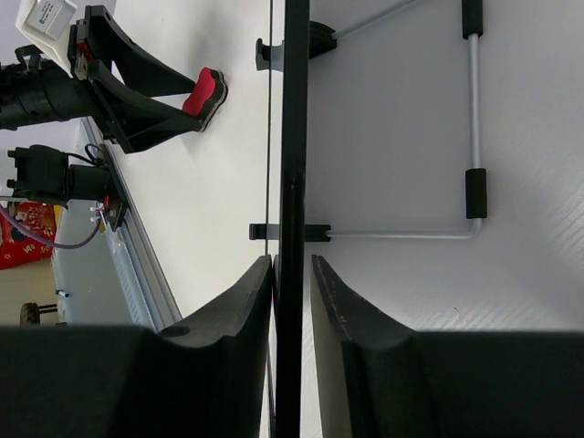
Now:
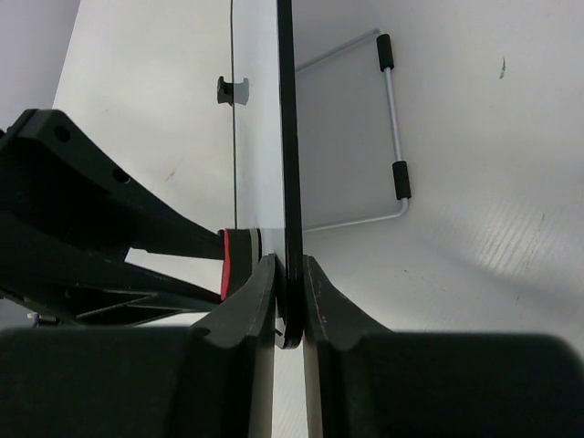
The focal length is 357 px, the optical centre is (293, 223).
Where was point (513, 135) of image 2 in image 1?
out of view
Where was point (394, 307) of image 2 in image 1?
hidden
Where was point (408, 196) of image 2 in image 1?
[482, 216]
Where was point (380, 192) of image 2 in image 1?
[448, 201]
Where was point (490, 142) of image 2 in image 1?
out of view
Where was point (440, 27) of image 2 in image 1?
out of view
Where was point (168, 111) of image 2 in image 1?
[223, 34]
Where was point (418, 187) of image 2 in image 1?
[498, 205]
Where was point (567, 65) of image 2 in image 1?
out of view
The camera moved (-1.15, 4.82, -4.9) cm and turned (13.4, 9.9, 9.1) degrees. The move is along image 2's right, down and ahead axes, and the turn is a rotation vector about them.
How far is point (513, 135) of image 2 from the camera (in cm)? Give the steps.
Same point in image 1: out of view, so can't triangulate
Depth by eye ≈ 21.4 cm
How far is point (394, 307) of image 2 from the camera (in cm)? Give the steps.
Same point in image 1: hidden, so can't triangulate
Depth by eye ≈ 24.8 cm
